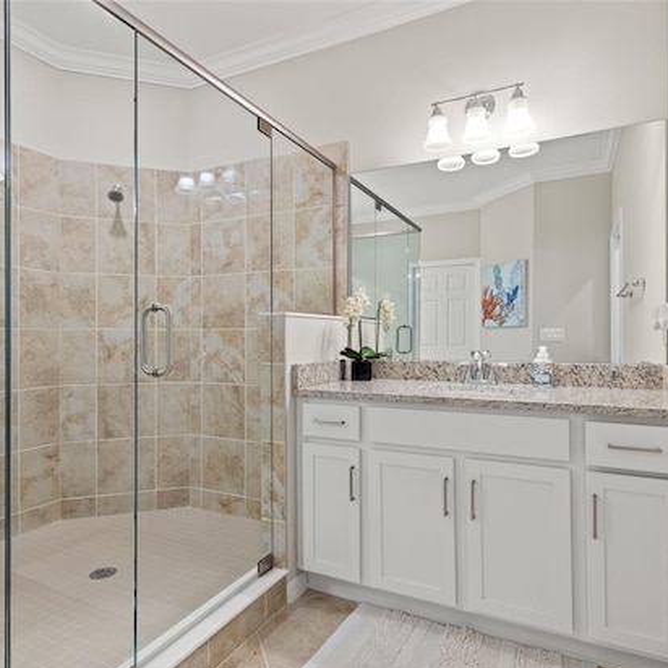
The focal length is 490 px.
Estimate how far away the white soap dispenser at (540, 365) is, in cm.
220.9
